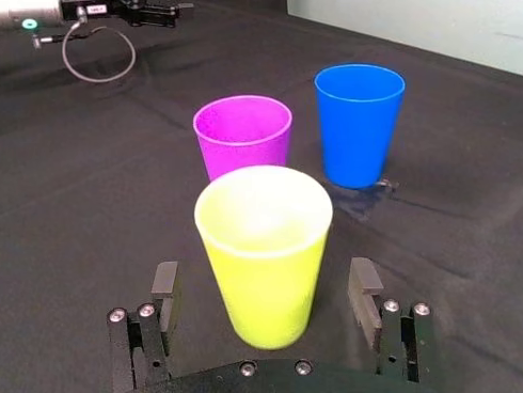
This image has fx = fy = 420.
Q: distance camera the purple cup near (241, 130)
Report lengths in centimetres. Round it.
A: Close to 31 cm.
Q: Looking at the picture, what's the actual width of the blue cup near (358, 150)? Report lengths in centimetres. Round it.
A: The blue cup near (358, 150): about 5 cm.
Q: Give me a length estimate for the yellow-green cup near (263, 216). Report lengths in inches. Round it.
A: around 4 in
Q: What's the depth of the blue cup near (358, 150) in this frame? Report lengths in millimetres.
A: 305 mm from the camera.
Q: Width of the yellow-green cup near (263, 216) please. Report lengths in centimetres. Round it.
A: 5 cm wide.
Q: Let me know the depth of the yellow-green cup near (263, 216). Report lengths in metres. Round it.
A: That's 0.22 m.
